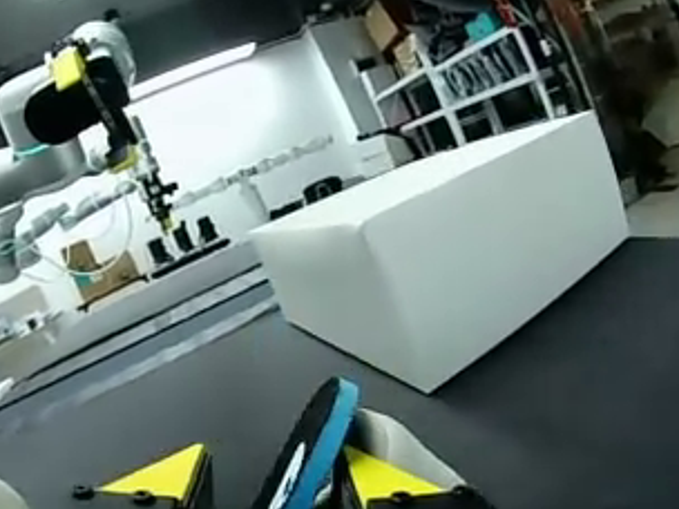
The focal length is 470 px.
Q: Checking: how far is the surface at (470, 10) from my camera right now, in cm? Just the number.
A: 295.8
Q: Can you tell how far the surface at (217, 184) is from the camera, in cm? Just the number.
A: 380.8
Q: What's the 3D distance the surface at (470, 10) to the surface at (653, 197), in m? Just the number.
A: 1.844
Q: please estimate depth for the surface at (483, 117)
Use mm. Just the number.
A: 4153
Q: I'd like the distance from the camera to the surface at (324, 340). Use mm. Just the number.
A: 535
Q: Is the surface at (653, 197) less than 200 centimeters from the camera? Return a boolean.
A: False
